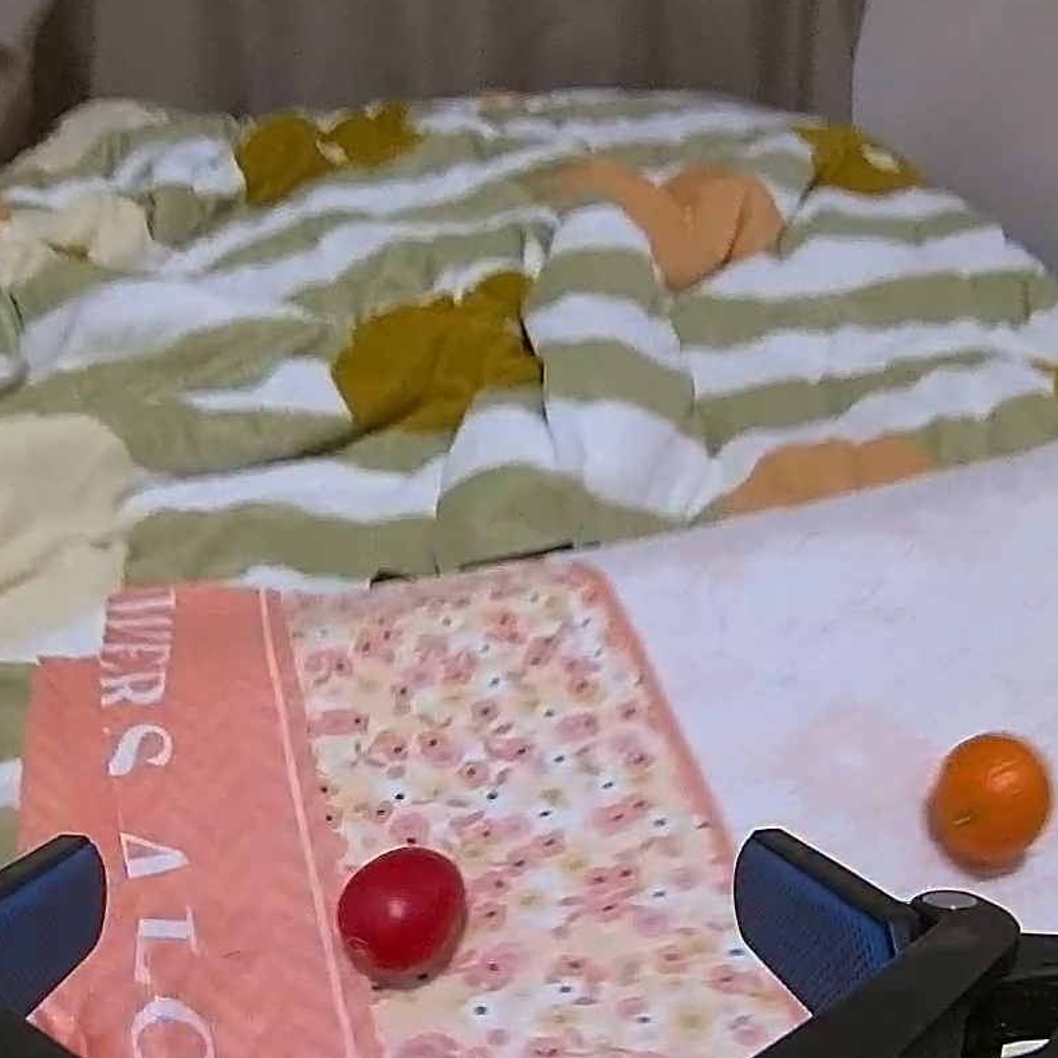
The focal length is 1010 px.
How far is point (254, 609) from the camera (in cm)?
36.1
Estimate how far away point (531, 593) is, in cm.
34.0
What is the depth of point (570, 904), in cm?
26.1
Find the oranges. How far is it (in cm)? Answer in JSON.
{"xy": [990, 795], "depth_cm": 24.5}
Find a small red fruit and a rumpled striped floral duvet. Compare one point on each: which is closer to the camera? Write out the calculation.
Small red fruit: at (404, 907), depth ≈ 24.0 cm
Rumpled striped floral duvet: at (156, 326), depth ≈ 77.1 cm
Comparison: 24.0 < 77.1
Closer to the camera: small red fruit
